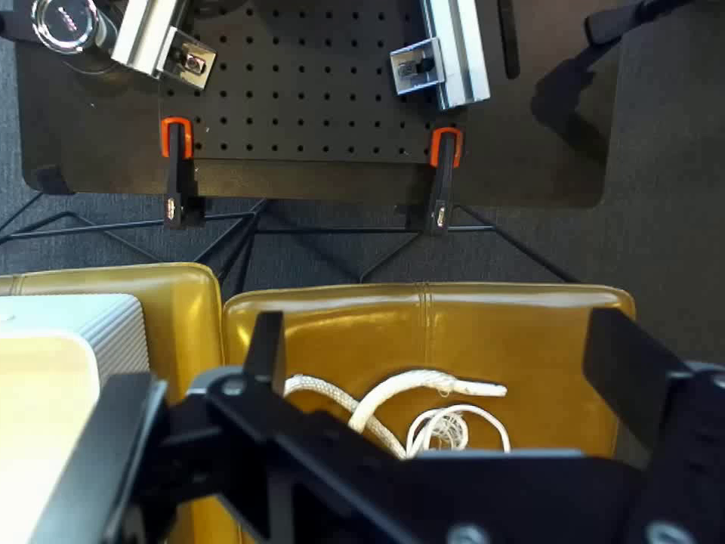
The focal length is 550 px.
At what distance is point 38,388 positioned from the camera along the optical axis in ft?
1.927

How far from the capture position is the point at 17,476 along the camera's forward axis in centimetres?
60.4

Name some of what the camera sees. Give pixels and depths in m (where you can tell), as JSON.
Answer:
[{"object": "dark table", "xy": [535, 174], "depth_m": 0.591}, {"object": "thick rope", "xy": [403, 382]}]

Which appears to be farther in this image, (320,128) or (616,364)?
(320,128)

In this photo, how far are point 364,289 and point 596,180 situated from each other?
0.275m

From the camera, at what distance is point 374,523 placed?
7.5cm

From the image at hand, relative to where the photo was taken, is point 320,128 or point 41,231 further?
point 41,231

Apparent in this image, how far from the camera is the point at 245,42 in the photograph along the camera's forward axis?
533 mm

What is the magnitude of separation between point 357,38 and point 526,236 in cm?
97.9

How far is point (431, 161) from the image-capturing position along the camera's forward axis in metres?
0.573

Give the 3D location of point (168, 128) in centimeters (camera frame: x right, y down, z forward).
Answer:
(-18.8, -13.9, 53.0)

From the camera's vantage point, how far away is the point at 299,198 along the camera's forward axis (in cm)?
57.7

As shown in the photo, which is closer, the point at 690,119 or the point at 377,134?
the point at 377,134

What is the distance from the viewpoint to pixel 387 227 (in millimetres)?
1325

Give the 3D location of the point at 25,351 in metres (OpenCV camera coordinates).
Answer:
(-0.361, 0.085, 0.579)

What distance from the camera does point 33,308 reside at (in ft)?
1.660

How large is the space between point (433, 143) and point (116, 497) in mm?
525

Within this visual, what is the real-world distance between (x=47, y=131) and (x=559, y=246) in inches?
47.63
